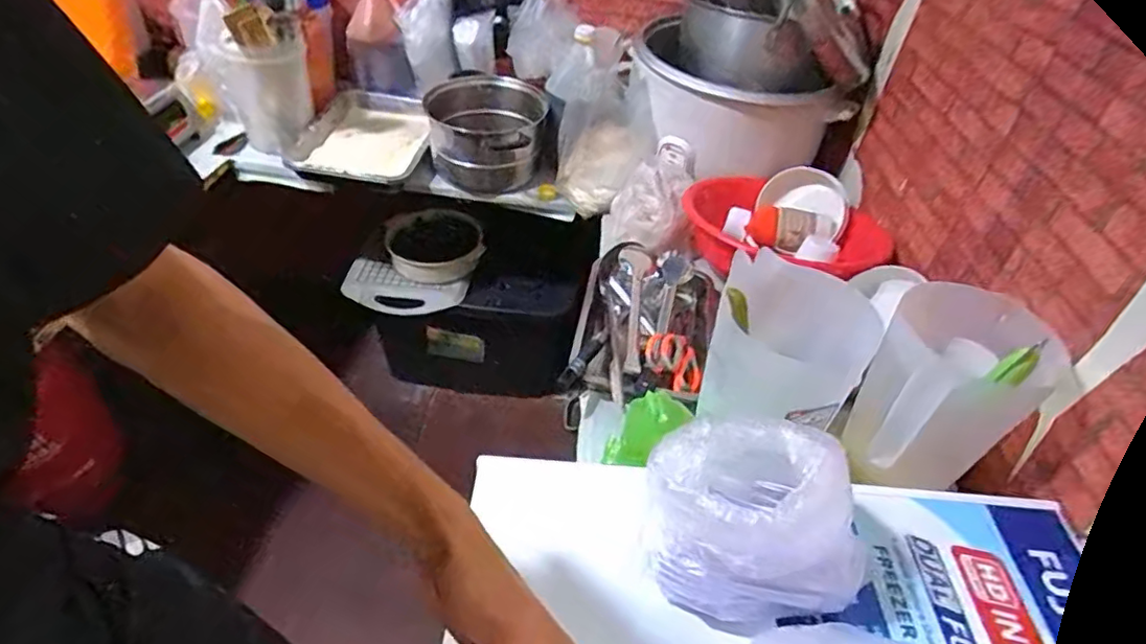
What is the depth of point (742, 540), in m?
0.45
